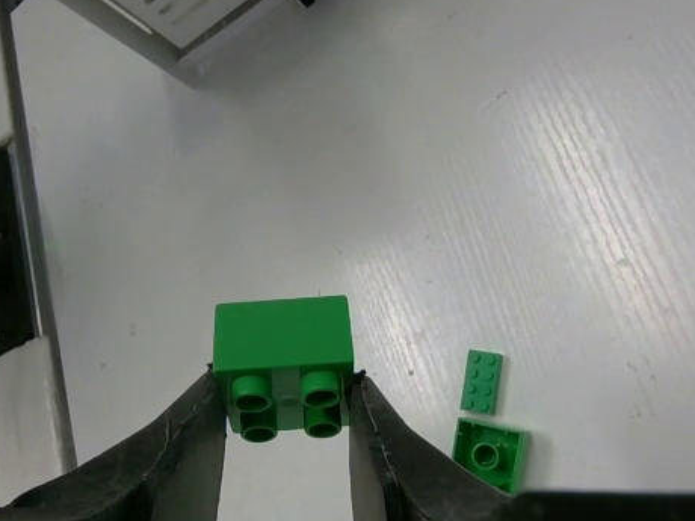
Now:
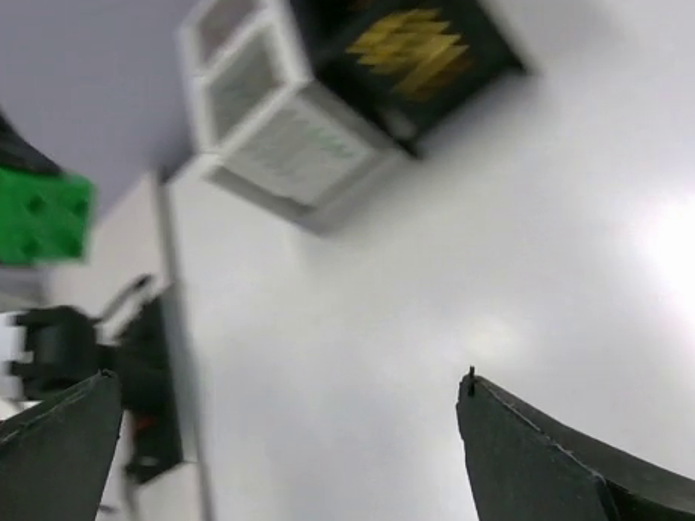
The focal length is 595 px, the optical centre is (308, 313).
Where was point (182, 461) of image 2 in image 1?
[33, 337]
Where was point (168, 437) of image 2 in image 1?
[11, 310]
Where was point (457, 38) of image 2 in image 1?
out of view
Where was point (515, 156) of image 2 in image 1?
[420, 10]
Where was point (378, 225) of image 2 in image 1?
[260, 79]
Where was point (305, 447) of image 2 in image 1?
[169, 325]
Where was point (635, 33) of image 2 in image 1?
out of view
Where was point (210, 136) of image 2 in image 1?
out of view
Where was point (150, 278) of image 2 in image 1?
out of view
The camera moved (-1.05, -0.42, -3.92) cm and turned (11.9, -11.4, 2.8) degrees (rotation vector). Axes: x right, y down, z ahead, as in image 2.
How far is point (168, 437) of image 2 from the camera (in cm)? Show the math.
In image 1: (11, 310)
Lens distortion: small
Without the rotation = (11, 310) rotated by (-11.9, 11.4, -2.8) degrees = (146, 442)
Shift in x = 146 - 168 = -22 px
Pixels from centre = 146 - 308 = -162 px
Depth = (focal length * move right - pixels from centre * move ahead) / shift = (595 * (-1.05) - (-162) * (-3.92)) / (-22) = (-624.75 - 635.04) / (-22) = -1259.79 / (-22) = 57.3 cm
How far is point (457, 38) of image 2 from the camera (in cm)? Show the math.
In image 1: out of view, so can't triangulate
Depth by eye ≈ 41.1 cm
